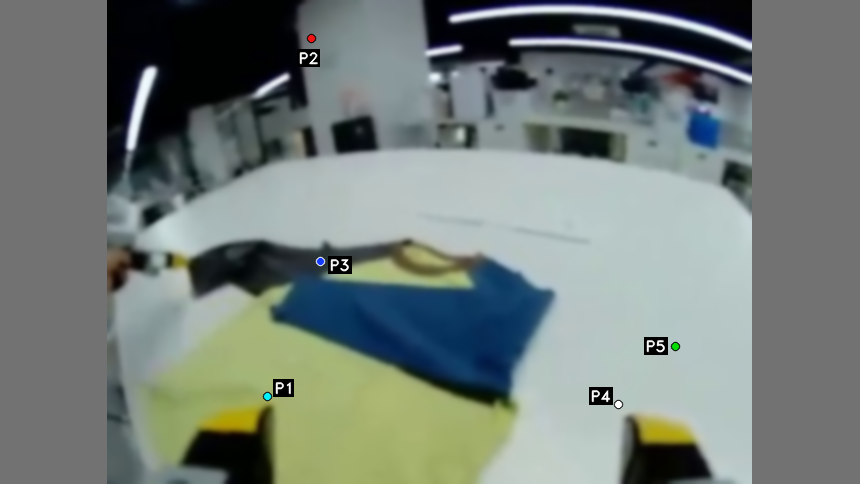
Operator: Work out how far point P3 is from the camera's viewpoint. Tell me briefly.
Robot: The depth is 45.4 centimeters.
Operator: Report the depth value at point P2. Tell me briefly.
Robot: The camera is 263.1 centimeters from point P2.
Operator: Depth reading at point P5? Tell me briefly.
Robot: Somewhere near 21.6 centimeters.
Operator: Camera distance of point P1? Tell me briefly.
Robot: Roughly 23.0 centimeters from the viewpoint.
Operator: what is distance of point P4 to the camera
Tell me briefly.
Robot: Maybe 18.3 centimeters.
